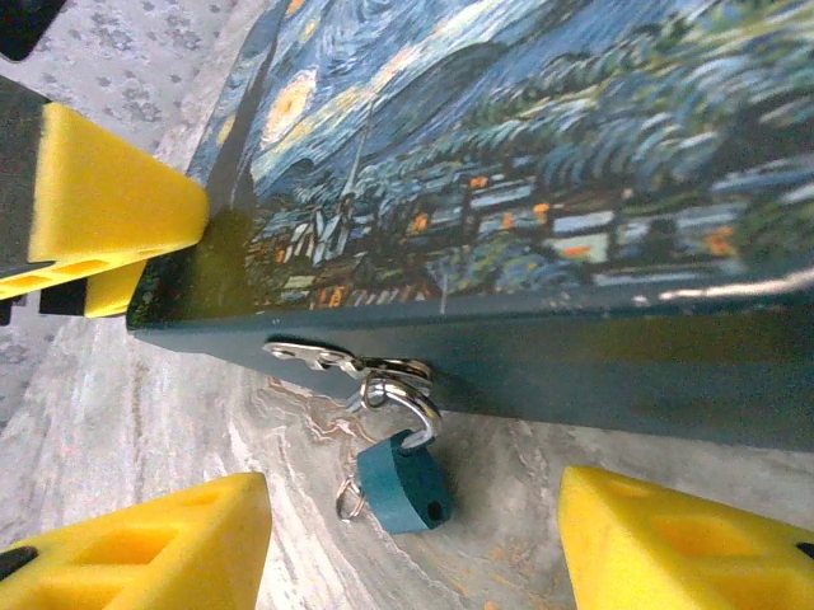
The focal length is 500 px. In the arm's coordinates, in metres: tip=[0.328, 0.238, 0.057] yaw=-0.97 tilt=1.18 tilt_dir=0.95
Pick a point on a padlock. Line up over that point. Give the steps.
Padlock: pixel (408, 496)
Spot straight below the gripper: (526, 525)
Error right in the picture: about -0.020 m
Error up in the picture: about 0.006 m
Picture right, in the arm's axes = (cos(yaw), sin(yaw)) = (cos(-0.97), sin(-0.97)) = (0.565, -0.825)
Picture up, in the arm's axes = (-sin(yaw), cos(yaw)) = (0.825, 0.565)
Move = error right * picture right + error up * picture up = -0.020 * (0.565, -0.825) + 0.006 * (0.825, 0.565) = (-0.006, 0.020) m
New position = tip + move = (0.328, 0.238) + (-0.006, 0.020) = (0.322, 0.258) m
Length of the move = sqrt((-0.006)^2 + 0.020^2) = 0.021 m
Lined up before the move (within 0.02 m)? 0.021 >= 0.02, so no
